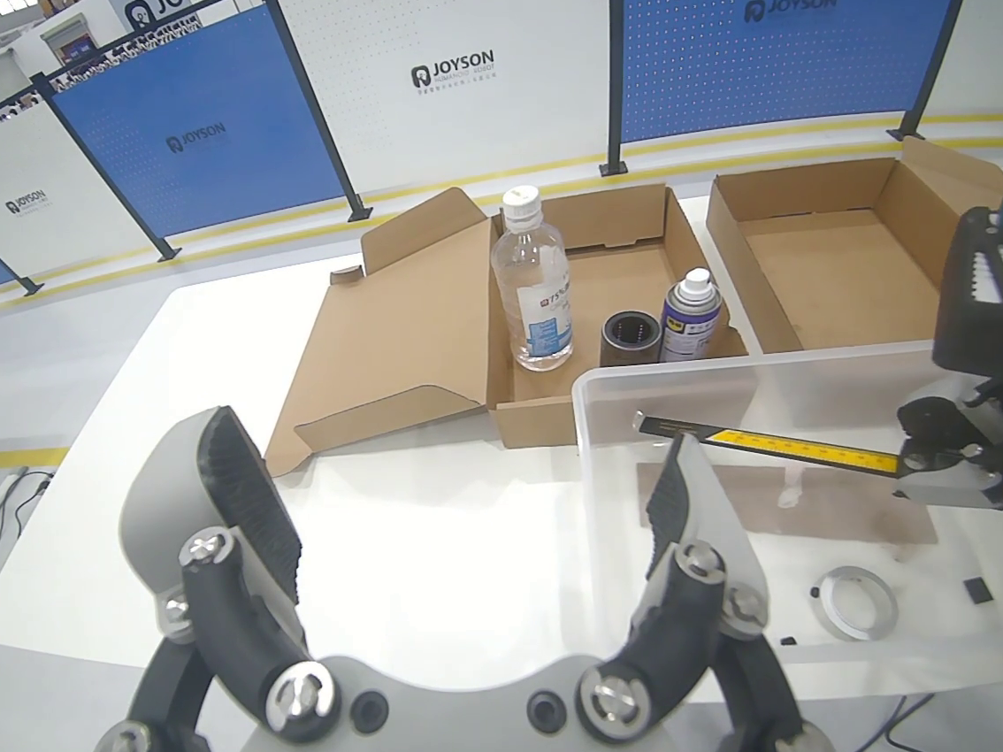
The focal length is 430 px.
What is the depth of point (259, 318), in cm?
64.4
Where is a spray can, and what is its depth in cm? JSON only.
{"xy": [692, 308], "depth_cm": 34.2}
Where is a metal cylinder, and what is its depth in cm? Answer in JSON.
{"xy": [629, 341], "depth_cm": 39.8}
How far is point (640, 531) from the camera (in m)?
0.34
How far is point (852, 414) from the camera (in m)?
0.33
